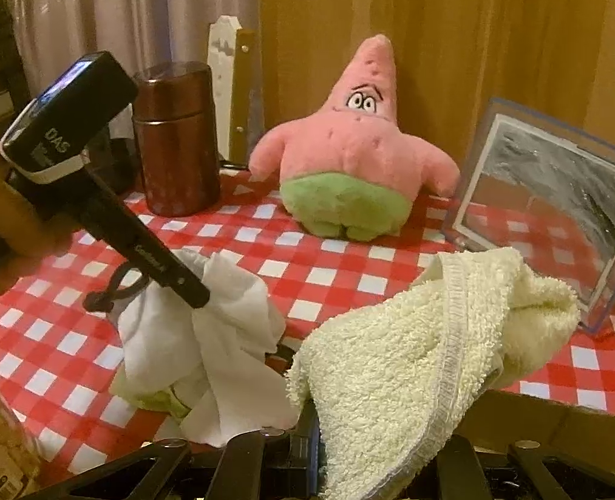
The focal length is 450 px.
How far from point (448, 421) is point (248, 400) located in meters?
0.245

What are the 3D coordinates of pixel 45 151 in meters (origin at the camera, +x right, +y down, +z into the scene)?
(-0.137, -0.055, 0.207)

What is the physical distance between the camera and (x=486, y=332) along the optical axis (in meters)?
0.091

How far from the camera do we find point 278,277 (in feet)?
1.569

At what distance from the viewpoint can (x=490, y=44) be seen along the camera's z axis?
48.7 cm

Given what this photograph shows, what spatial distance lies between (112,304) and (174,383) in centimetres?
8.8

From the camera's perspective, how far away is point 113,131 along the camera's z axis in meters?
0.641

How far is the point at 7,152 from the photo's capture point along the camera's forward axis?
19.9 centimetres

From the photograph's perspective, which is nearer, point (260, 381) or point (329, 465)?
point (329, 465)

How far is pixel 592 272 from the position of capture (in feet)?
1.220

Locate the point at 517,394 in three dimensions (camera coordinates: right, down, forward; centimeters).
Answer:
(13.3, 9.0, 25.5)

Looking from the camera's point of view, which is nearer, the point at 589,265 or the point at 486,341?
the point at 486,341

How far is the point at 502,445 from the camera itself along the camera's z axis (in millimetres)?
277

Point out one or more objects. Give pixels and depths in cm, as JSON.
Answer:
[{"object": "cream terry towel", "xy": [408, 345], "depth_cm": 10.0}, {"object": "brown canister", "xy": [175, 138], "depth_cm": 54.9}, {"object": "cloth", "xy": [226, 332], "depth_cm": 33.8}]

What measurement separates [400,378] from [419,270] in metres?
0.395

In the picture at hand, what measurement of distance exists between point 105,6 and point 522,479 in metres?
1.985

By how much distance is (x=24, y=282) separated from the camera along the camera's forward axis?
49.2 centimetres
